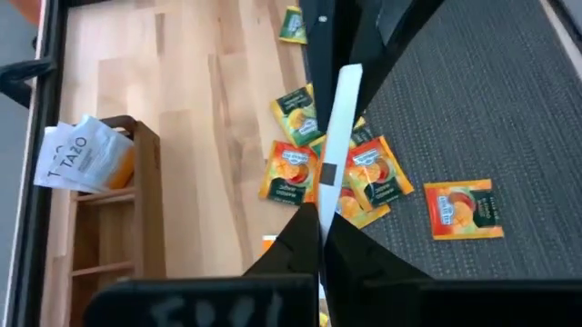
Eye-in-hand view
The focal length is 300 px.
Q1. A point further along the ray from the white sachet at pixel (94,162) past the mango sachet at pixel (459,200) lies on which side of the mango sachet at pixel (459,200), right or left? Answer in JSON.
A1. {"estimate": "right"}

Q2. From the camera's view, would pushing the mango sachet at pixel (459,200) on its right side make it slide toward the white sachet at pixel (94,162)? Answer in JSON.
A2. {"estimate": "yes"}

